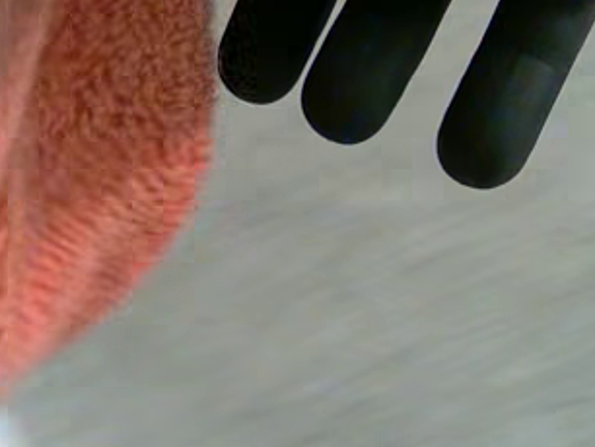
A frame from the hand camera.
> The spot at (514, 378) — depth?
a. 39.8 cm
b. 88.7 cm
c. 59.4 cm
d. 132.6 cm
c
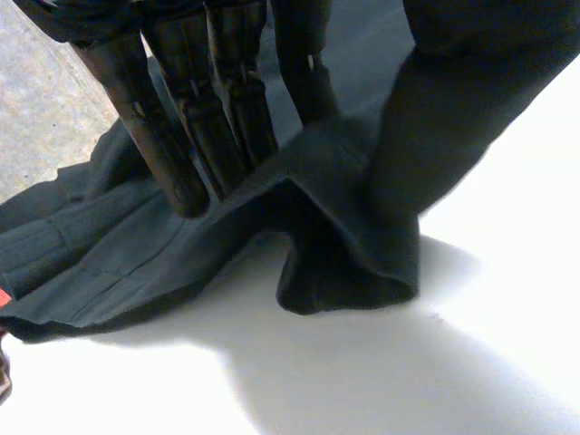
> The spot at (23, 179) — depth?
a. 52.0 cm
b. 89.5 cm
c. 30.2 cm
a
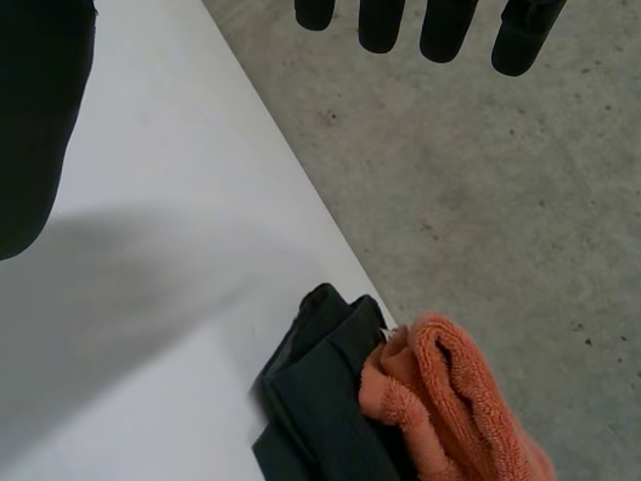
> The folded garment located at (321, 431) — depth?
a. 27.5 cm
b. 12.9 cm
a
